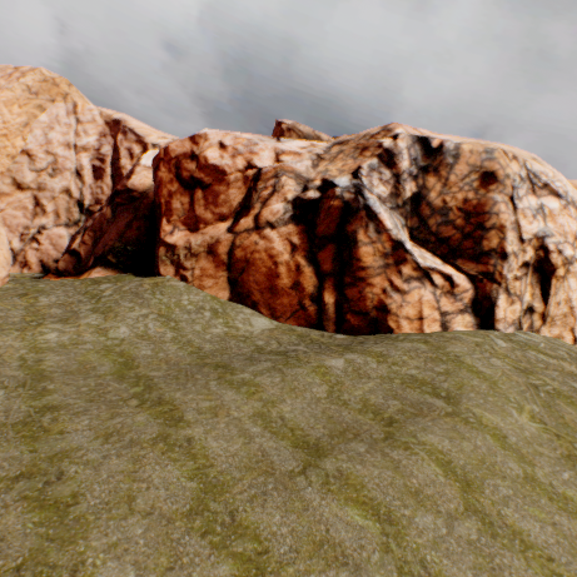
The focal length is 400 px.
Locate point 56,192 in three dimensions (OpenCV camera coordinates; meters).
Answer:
(-29.75, -12.11, 54.28)

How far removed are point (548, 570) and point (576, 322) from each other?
22.2 metres

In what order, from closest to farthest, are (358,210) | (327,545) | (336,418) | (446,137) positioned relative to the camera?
(327,545), (336,418), (358,210), (446,137)

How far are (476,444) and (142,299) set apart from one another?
19271 mm

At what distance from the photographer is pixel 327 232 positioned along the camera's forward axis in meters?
24.3

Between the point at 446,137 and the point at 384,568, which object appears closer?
the point at 384,568

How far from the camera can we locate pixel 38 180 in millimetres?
55108

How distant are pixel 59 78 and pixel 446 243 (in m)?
61.4

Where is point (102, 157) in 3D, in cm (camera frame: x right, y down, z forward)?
(-2382, -1653, 5434)

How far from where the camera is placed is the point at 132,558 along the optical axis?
7132 millimetres

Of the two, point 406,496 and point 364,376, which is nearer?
point 406,496

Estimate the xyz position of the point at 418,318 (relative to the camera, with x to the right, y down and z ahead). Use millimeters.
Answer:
(7446, 1773, 22551)

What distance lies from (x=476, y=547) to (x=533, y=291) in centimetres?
1983

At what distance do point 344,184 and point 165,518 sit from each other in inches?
824

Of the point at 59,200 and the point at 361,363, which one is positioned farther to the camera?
the point at 59,200

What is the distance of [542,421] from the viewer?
48.5 feet

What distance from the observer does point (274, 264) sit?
2508cm

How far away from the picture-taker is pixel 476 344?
19.9m

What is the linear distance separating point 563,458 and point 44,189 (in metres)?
61.3

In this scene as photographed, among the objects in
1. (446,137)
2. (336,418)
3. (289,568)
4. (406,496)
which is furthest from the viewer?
(446,137)

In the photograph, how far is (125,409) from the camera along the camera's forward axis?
12623 millimetres

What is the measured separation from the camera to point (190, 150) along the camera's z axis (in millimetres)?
29978

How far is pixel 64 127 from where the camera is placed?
5742cm
